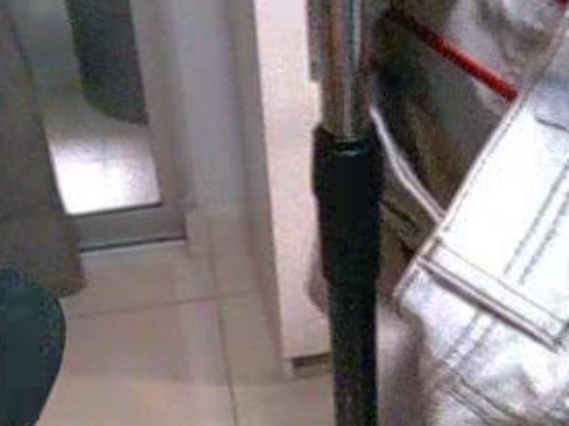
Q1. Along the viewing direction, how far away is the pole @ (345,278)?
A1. 15.4 inches

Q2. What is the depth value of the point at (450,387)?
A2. 12.4 inches

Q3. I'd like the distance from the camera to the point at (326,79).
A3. 13.7 inches

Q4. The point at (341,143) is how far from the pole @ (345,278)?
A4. 2.7 inches

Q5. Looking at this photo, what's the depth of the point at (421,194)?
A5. 14.6 inches

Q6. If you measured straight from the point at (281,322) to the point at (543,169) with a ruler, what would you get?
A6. 35.5 inches

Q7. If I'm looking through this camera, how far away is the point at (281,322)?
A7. 46.4 inches

